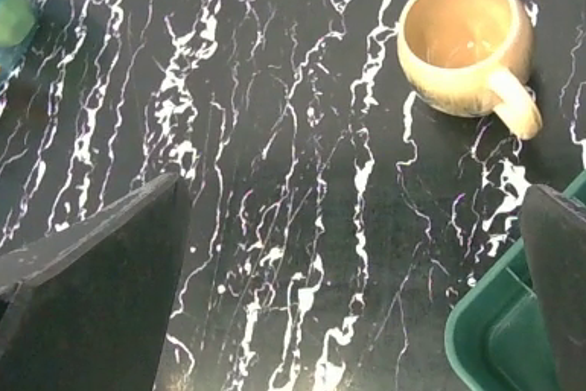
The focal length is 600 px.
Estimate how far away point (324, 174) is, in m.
0.516
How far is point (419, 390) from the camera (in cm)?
42.2
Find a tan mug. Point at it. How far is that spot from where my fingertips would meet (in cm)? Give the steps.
Where the fingertips would meet: at (347, 198), depth ~ 14.9 cm
Tan mug: at (464, 41), depth ~ 46.1 cm
Ahead = object depth - fingertip depth = 46.1 - 14.9 = 31.2 cm
Right of the fingertips ~ 8.7 cm
Down from the fingertips ~ -8.0 cm
Distance = sqrt(ahead**2 + right**2 + down**2) = sqrt(31.2**2 + 8.7**2 + (-8.0)**2) = 33.4 cm
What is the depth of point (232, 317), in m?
0.494
